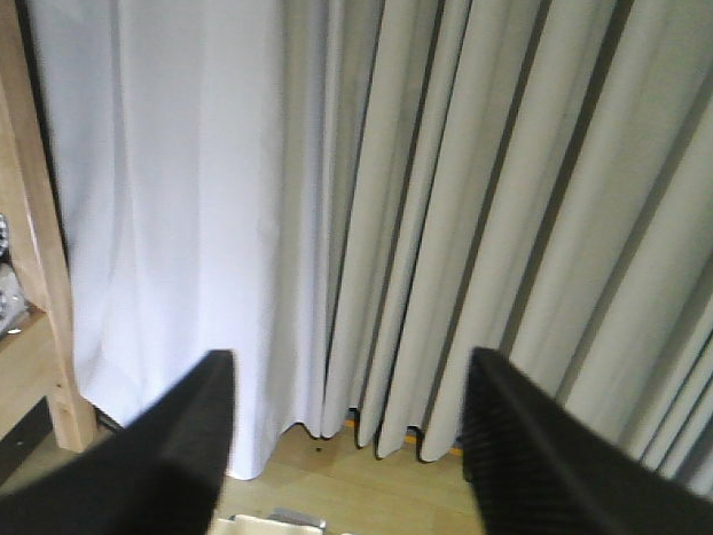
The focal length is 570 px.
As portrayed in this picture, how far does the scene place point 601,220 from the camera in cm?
97.9

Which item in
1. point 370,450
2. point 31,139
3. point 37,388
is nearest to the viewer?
point 31,139

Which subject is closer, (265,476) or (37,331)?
(37,331)

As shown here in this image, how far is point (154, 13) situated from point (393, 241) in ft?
1.823

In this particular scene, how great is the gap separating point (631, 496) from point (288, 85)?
89.4 centimetres

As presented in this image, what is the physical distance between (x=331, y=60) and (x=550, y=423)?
0.882 meters

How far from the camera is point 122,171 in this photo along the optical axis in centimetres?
102.4

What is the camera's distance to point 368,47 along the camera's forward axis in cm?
91.7

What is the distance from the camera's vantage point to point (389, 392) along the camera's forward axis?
4.165 ft

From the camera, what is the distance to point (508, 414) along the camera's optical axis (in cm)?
9.4

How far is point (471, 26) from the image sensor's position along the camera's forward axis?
0.828 metres

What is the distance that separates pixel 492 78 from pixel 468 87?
1.84 inches

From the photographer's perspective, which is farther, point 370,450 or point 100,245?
point 370,450

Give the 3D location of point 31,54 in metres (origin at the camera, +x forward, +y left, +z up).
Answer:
(0.926, 0.530, 0.349)

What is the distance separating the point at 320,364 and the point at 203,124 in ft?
1.853

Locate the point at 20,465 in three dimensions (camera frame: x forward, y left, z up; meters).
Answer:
(1.242, 0.719, -0.424)

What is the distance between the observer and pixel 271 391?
3.827 ft

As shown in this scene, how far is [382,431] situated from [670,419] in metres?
0.576

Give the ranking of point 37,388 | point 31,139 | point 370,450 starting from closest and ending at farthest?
point 31,139 → point 37,388 → point 370,450

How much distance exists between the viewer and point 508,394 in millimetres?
97

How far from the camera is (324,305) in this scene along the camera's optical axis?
114.4cm

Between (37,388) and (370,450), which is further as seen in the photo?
(370,450)

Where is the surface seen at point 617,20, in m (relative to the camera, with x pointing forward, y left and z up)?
(0.851, -0.391, 0.372)
